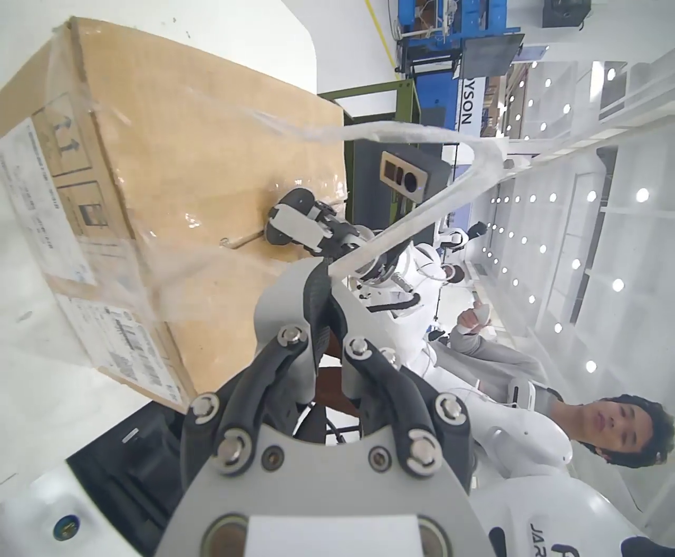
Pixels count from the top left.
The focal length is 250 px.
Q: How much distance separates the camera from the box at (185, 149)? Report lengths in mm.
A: ~136 mm.
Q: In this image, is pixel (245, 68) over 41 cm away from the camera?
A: Nope.
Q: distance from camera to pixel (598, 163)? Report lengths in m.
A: ~4.559 m.
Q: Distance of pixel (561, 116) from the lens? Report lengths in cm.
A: ~481.9 cm.
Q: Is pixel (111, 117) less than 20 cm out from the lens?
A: Yep.
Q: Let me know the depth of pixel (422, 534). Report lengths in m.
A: ~0.051 m.
